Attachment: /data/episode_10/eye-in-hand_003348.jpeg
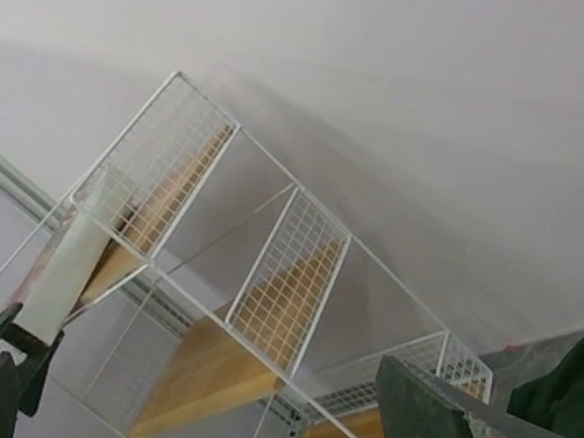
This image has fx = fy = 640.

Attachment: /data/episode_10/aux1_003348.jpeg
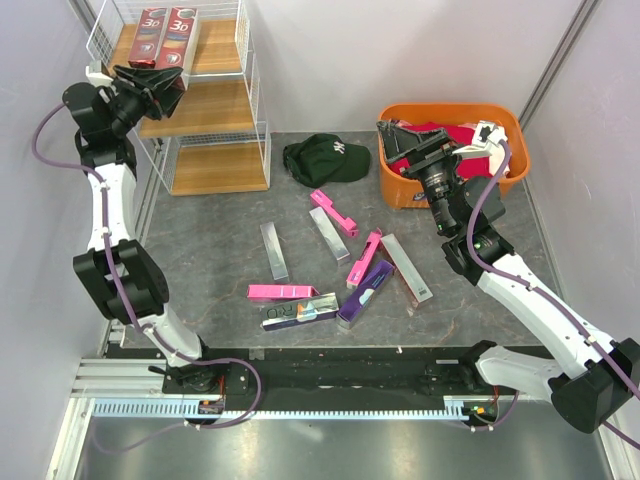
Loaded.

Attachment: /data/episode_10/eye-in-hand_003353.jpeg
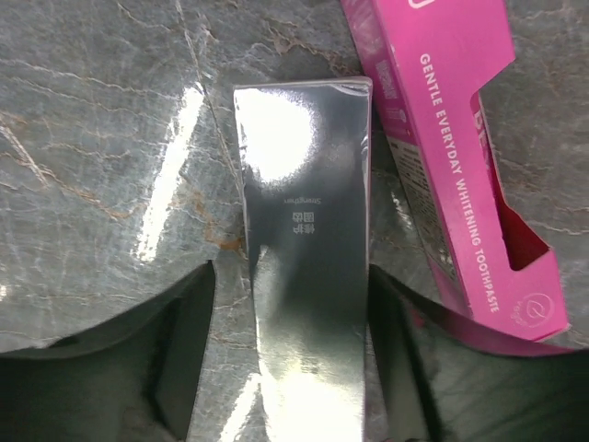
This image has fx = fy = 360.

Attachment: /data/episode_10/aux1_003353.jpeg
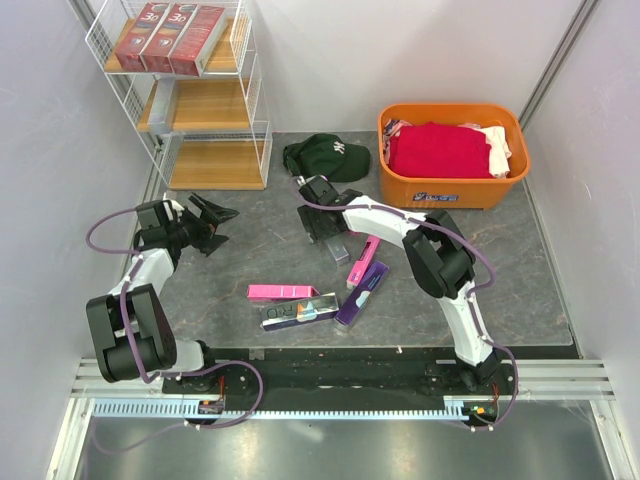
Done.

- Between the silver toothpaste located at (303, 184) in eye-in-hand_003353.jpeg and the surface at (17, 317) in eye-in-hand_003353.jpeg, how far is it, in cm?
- 16.2 cm.
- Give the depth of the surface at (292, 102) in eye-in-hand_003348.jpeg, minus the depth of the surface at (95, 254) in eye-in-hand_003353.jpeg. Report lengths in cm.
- 48.6 cm.
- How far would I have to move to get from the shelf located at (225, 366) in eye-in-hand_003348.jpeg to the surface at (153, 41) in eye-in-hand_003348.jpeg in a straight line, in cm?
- 33.9 cm.
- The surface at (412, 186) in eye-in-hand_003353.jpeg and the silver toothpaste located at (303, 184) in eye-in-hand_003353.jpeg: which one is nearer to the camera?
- The silver toothpaste located at (303, 184) in eye-in-hand_003353.jpeg.
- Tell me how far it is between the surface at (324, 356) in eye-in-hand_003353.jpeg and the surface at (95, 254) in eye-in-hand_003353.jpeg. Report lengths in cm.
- 11.1 cm.
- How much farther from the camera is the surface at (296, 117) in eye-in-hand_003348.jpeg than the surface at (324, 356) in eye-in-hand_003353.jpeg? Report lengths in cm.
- 53.5 cm.
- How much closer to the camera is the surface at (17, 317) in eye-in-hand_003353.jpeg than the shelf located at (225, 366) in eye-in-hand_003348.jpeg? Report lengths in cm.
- 47.8 cm.
